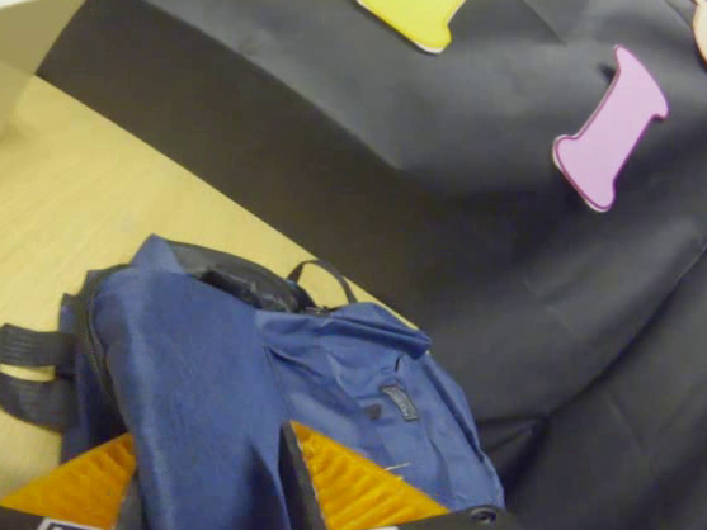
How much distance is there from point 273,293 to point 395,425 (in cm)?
15.5

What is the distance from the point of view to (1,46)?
14.3cm

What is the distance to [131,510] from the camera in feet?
0.257

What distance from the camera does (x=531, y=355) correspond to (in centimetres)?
70.0

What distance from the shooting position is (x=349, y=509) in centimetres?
9.2

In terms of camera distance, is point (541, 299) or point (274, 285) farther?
point (541, 299)

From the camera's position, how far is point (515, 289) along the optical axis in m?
0.657

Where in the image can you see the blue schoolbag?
(207, 382)

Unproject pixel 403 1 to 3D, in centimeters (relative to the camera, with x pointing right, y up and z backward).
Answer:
(10.0, 39.3, -46.0)

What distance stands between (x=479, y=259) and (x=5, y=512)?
64.6 centimetres

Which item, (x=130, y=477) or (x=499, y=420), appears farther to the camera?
(x=499, y=420)

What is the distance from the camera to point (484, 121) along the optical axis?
0.531 meters

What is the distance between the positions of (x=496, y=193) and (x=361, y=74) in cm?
26.1

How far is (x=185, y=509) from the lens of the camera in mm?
96

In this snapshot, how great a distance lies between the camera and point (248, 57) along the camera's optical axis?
45.9cm

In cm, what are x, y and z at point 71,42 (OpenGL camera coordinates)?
(-35.4, 36.7, -40.4)

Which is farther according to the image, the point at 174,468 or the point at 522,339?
the point at 522,339

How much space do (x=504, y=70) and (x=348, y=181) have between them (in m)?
0.299
